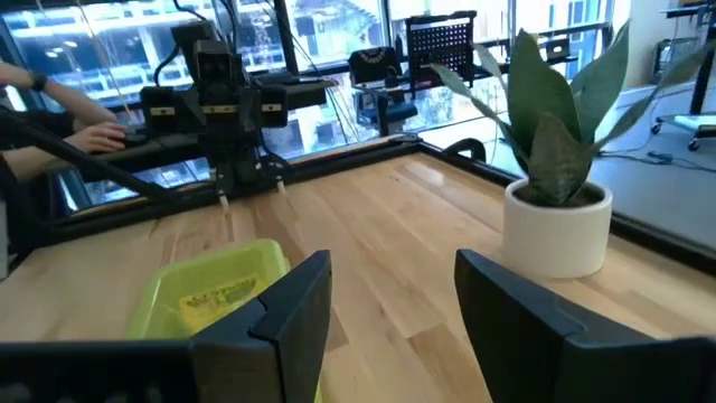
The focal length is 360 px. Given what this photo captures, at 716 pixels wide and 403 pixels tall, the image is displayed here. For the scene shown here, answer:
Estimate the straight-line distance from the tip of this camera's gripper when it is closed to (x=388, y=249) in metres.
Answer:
0.35

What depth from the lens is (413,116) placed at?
128.69 inches

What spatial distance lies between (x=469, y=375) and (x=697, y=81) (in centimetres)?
456.7

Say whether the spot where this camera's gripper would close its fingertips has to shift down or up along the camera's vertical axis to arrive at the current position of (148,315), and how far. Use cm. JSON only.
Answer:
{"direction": "down", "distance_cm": 7.3}

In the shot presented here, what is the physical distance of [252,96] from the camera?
0.52 metres

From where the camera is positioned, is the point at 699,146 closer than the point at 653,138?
Yes

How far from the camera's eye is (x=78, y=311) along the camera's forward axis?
41.9 centimetres

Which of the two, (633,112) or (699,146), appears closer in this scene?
(633,112)

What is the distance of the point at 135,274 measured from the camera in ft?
1.59

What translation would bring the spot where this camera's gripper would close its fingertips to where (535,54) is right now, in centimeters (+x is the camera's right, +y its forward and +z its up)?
(11.2, 15.2, 12.6)

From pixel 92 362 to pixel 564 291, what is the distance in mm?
383

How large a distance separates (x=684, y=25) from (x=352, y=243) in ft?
15.40

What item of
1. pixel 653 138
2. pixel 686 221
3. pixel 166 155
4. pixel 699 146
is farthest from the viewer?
pixel 653 138

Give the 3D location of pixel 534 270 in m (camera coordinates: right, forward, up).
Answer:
(0.173, 0.373, -0.069)

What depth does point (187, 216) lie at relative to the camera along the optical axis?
0.66 m

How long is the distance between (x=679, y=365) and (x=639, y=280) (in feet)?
1.25

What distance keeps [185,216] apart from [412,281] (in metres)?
0.47

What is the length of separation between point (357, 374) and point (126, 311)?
28.9 cm

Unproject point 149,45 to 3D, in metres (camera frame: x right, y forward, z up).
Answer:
(-1.805, 2.993, 1.312)

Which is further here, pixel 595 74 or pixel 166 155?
pixel 166 155

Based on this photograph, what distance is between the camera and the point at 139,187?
2.123 ft

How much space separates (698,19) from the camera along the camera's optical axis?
126.76 inches

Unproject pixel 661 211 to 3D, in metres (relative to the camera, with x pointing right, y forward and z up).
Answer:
(1.794, 2.183, -0.048)

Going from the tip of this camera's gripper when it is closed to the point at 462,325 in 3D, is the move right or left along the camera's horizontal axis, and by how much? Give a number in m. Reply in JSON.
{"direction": "right", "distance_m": 0.075}

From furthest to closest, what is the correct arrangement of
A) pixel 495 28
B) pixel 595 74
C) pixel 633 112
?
pixel 495 28, pixel 595 74, pixel 633 112

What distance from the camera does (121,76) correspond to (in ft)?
9.85

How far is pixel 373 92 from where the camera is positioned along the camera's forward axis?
313.0 cm
